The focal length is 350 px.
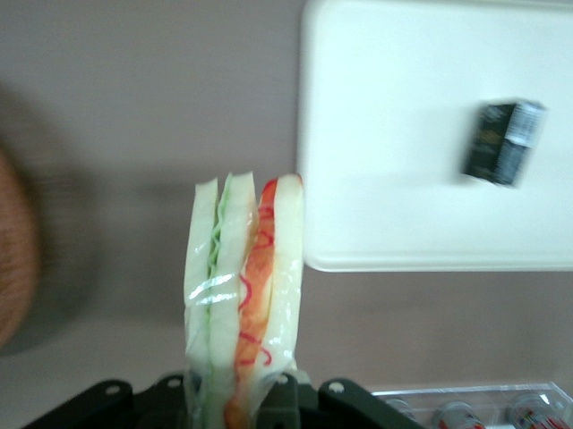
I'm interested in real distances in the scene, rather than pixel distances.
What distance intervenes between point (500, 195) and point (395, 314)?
0.173m

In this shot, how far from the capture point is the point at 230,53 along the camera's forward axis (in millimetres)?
312

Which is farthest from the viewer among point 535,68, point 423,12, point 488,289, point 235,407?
point 488,289

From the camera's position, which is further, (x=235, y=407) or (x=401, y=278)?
(x=401, y=278)

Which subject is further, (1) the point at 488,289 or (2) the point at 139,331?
(1) the point at 488,289

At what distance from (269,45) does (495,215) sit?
0.294 metres

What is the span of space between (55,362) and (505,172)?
495 mm

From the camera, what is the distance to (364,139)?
1.121 feet

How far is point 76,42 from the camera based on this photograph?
0.982 ft

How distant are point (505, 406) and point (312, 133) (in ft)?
1.395

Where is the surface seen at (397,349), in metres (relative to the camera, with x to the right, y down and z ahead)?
(0.129, 0.156, 0.411)

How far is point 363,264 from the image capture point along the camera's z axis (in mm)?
376

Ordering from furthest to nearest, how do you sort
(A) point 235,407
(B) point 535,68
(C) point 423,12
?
(B) point 535,68, (C) point 423,12, (A) point 235,407

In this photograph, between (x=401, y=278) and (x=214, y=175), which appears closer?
(x=214, y=175)

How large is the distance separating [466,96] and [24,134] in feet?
1.370

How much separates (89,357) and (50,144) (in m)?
0.227

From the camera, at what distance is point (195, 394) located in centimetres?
11.2

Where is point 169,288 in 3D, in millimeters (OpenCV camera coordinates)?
(-125, 73, 364)

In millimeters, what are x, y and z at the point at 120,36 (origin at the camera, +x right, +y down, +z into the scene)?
(-147, -160, 301)

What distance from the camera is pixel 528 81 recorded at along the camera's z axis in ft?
1.124

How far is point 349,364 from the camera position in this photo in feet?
1.345

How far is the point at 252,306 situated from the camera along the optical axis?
12.0cm

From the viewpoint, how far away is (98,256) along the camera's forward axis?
0.347 m
